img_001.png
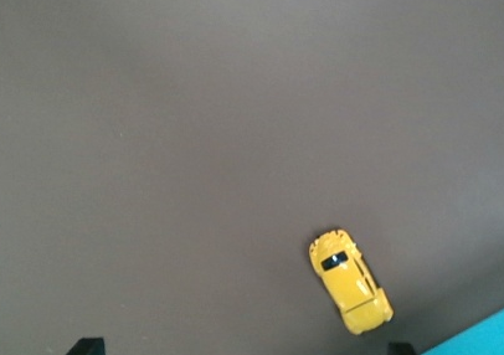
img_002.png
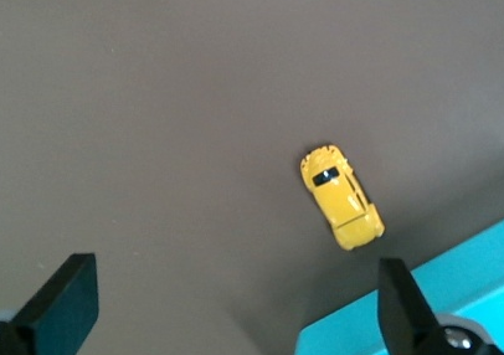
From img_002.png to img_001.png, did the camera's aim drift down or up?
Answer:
up
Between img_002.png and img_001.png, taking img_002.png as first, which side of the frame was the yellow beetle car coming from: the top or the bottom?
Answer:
the top
